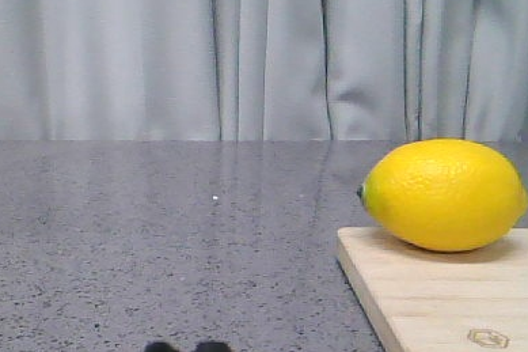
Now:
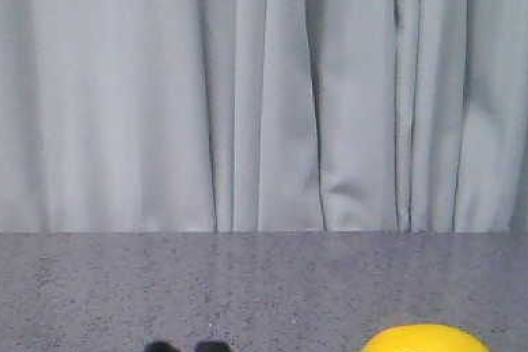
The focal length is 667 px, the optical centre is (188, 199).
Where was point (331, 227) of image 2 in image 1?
[338, 136]
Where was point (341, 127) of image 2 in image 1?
[349, 29]
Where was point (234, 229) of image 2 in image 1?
[239, 138]
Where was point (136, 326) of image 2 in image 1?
[139, 198]
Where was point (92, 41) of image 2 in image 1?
out of view
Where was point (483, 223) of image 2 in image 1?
[494, 132]
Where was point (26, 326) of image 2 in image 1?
[26, 198]
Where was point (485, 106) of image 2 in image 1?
[495, 8]
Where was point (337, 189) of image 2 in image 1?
[344, 97]
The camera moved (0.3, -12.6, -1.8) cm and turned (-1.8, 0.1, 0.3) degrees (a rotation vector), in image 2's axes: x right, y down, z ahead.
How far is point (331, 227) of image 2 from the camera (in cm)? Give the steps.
Match in image 1: (338, 136)
Lens distortion: small
Without the rotation = (338, 136) rotated by (1.8, -0.1, -0.3) degrees = (337, 114)
Disparity in y = 114 - 227 = -113 px
Pixels from centre = 114 - 199 = -85 px
Depth = (focal length × move down - pixels from centre × move ahead) / disparity = (667 × (-12.6) - (-85) × (-1.8)) / (-113) = (-8404.2 - 153) / (-113) = -8557.2 / (-113) = 75.7 cm
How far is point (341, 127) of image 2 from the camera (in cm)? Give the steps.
Match in image 1: (349, 29)
Lens distortion: small
Without the rotation = (349, 29) rotated by (1.8, -0.1, -0.3) degrees = (348, 6)
Disparity in y = 6 - 127 = -121 px
Pixels from centre = 6 - 199 = -193 px
Depth = (focal length × move down - pixels from centre × move ahead) / disparity = (667 × (-12.6) - (-193) × (-1.8)) / (-121) = (-8404.2 - 347.4) / (-121) = -8751.6 / (-121) = 72.3 cm
